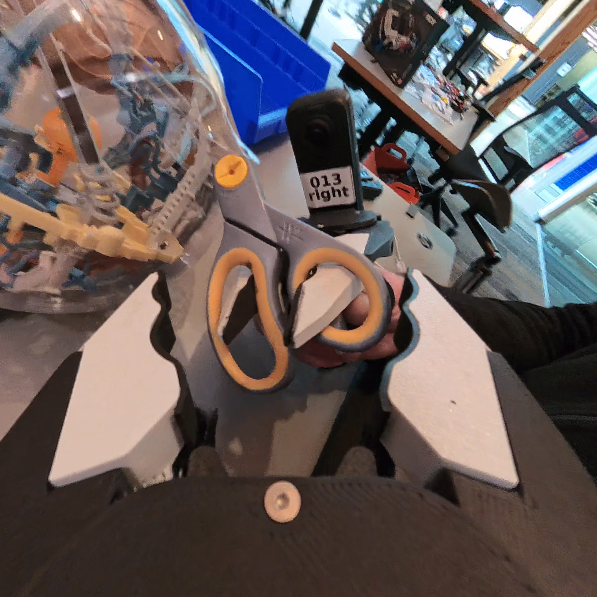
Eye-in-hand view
- camera to the blue bin at (256,58) distance pls
- around 50.5 centimeters
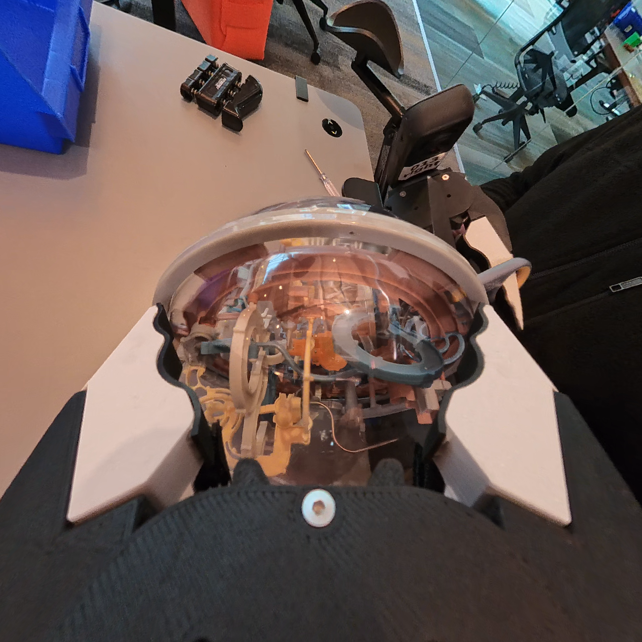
- camera to the table edge stand office chairs at (542,69) distance pls
- around 225.5 centimeters
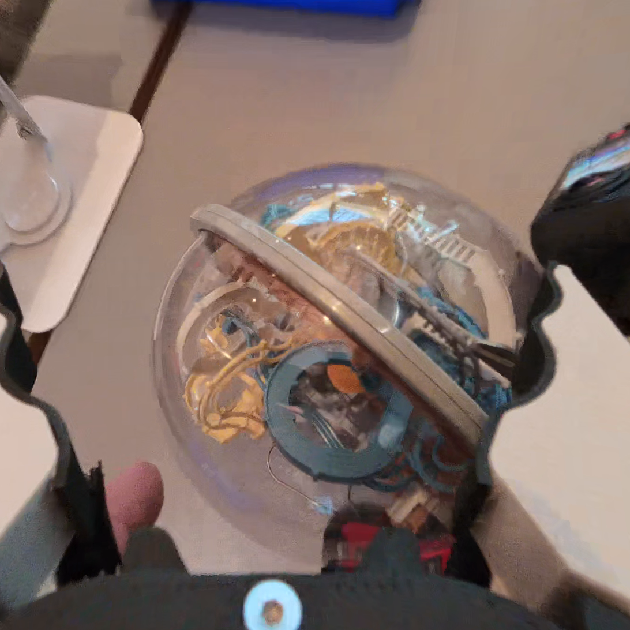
- camera to the grey table at (322,96) distance pls
- around 40.7 centimeters
